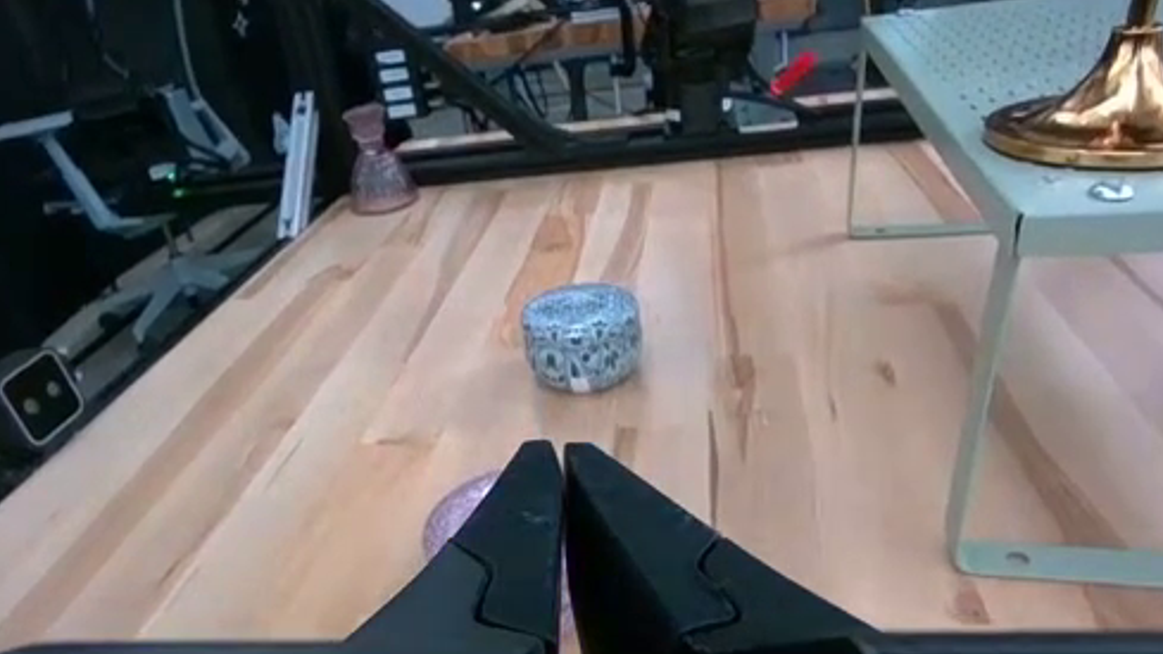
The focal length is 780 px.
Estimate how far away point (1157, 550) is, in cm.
26.0
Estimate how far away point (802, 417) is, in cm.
35.5
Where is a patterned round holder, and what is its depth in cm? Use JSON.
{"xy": [581, 319], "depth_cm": 38.6}
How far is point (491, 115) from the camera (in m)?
0.732
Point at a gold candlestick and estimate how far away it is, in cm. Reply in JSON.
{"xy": [1126, 122], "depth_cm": 20.8}
